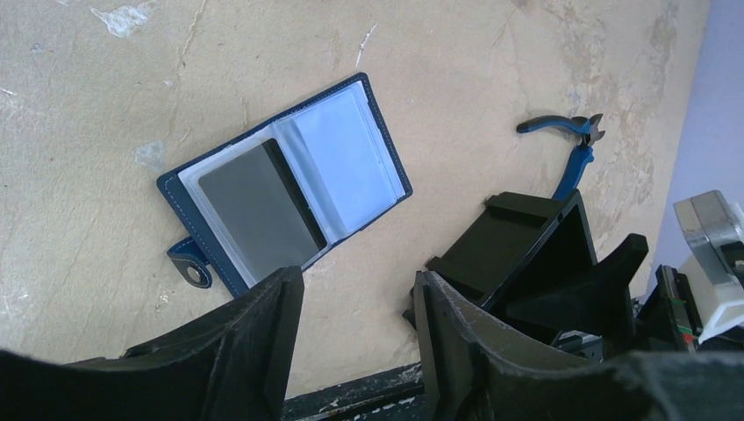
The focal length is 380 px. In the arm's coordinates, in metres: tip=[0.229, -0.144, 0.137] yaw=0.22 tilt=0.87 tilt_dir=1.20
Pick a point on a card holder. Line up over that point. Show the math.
Card holder: pixel (277, 195)
Going straight down, the gripper lands at: (266, 226)
Gap right in the picture ≈ 0.008 m
Gap up in the picture ≈ 0.020 m
Picture right, in the arm's axes = (cos(yaw), sin(yaw)) = (cos(0.22), sin(0.22)) = (0.976, 0.218)
Picture up, in the arm's axes = (-sin(yaw), cos(yaw)) = (-0.218, 0.976)
Move = gap right × picture right + gap up × picture up = 0.008 × (0.976, 0.218) + 0.020 × (-0.218, 0.976) = (0.003, 0.021) m
Target = tip + move = (0.229, -0.144) + (0.003, 0.021) = (0.232, -0.123) m
Distance to move = √(0.003² + 0.021²) = 0.021 m
Already lined up (within 0.02 m)? 0.021 ≥ 0.02, so no
